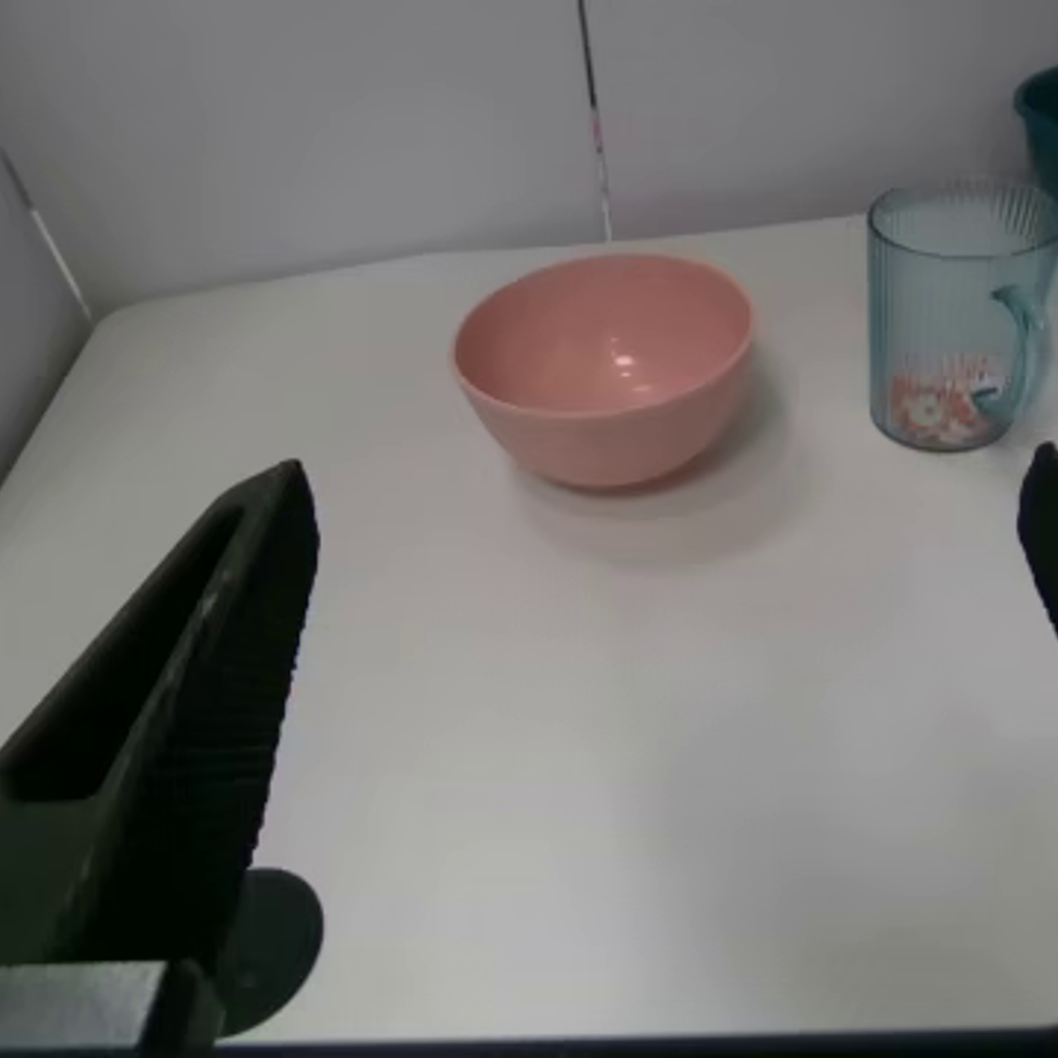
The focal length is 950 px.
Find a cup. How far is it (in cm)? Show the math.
Location: (959, 354)
Endpoints: (966, 180), (966, 448)
Apparent size = 448 - 180 = 268 px
Actual size: about 12.5 cm
Distance from the camera = focal length * actual size / apparent size = 950 * 12.5 / 268 = 44.3 cm
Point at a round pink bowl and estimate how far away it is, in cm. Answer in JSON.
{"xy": [601, 351], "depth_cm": 52.4}
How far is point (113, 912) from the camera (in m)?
0.069
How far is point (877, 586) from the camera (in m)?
0.410
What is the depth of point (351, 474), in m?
0.522
